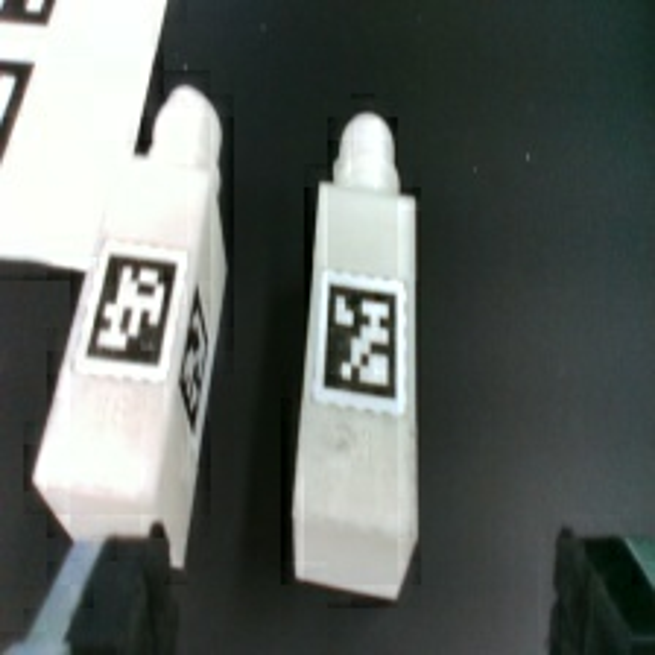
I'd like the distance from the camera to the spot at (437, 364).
Approx. 16.0 cm.
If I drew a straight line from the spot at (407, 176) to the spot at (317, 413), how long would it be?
Approx. 8.9 cm.
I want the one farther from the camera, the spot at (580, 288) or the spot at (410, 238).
The spot at (580, 288).
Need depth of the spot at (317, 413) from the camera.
Approx. 11.9 cm.
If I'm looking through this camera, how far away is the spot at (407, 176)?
Approx. 18.6 cm.
